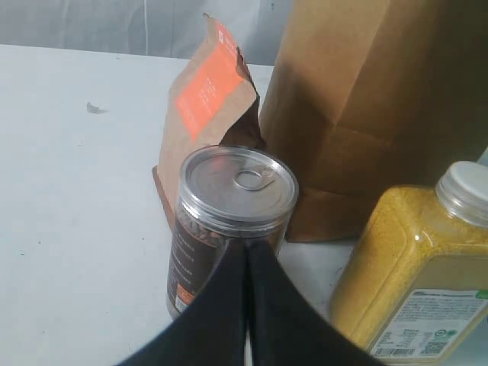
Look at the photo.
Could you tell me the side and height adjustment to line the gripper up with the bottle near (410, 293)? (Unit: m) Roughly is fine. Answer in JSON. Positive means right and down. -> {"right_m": 0.10, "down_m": 0.08}
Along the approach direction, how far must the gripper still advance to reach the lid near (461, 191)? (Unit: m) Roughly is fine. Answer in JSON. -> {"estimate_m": 0.09}
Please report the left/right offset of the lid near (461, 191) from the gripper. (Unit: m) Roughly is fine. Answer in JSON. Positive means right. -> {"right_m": 0.12}
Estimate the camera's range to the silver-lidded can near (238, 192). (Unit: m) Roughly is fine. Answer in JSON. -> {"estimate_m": 0.22}
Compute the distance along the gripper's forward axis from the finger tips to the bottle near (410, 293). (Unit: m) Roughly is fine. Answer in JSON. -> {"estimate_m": 0.08}
